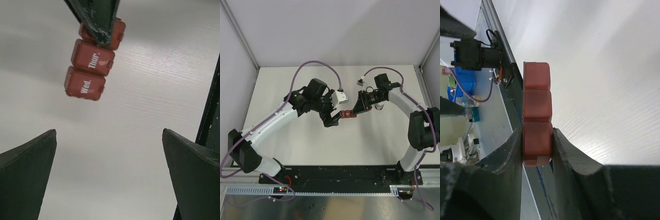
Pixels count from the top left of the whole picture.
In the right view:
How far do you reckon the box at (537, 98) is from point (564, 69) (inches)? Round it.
In the real scene, the box at (537, 98) and point (564, 69) are separated by 9 inches, point to point.
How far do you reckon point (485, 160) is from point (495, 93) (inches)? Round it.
In the real scene, point (485, 160) and point (495, 93) are separated by 23 inches, point to point.
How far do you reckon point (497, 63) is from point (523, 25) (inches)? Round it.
In the real scene, point (497, 63) and point (523, 25) are separated by 6 inches, point to point.
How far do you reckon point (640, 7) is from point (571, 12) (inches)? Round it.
In the real scene, point (640, 7) and point (571, 12) are separated by 5 inches, point to point.
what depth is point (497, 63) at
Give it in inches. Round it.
In this image, the depth of point (497, 63) is roughly 21 inches.
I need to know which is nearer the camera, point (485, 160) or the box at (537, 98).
Checking point (485, 160) against the box at (537, 98), the one with less depth is point (485, 160).
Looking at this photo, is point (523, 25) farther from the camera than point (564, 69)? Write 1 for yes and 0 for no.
1
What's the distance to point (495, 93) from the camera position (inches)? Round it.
Point (495, 93) is at a depth of 25 inches.
